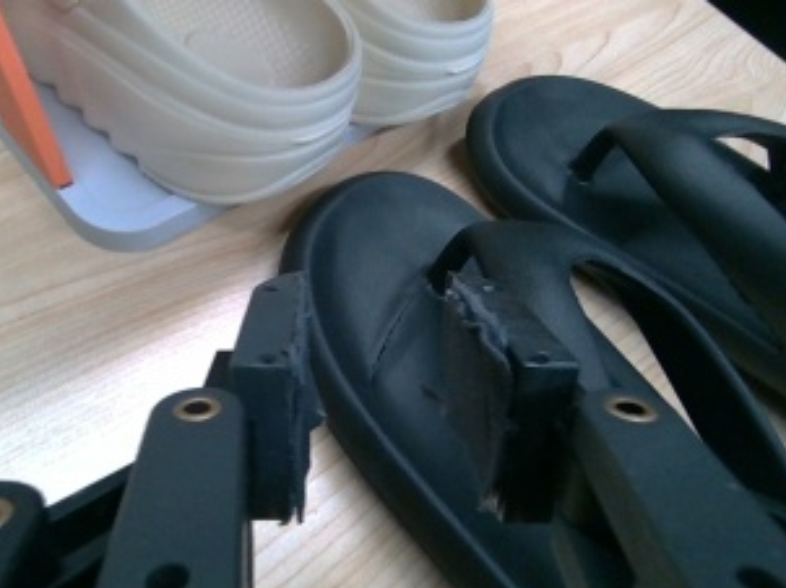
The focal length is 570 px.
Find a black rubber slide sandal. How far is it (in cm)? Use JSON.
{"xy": [586, 513], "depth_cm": 7.4}
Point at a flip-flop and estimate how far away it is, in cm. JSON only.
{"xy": [610, 165], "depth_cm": 26.5}
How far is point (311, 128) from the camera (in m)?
0.193
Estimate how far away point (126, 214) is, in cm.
20.4
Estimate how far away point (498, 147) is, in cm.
25.9
